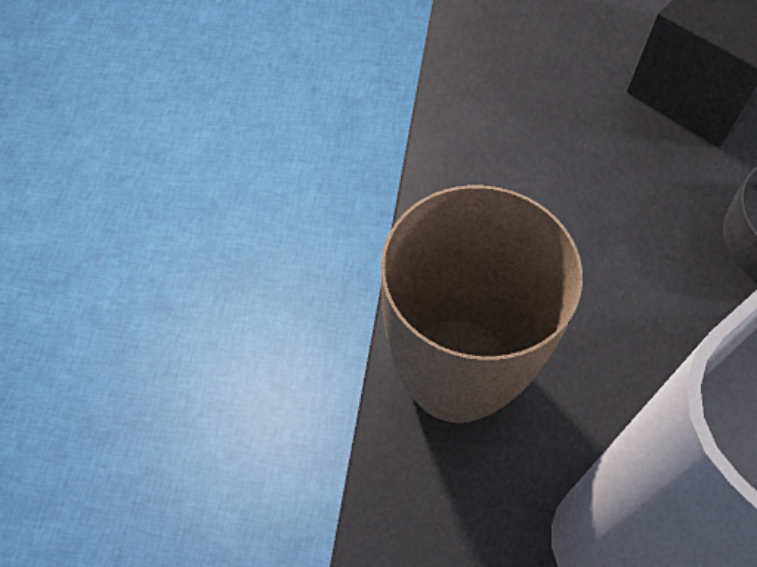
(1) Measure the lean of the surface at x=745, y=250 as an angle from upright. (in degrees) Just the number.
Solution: 3
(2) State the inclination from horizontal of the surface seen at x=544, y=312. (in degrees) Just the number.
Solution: 85
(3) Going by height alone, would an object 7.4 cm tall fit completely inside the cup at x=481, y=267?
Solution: yes
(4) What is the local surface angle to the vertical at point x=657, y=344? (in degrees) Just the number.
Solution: 90
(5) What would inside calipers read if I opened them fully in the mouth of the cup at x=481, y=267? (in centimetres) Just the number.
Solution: 8.7
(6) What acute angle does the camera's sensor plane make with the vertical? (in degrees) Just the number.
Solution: 61
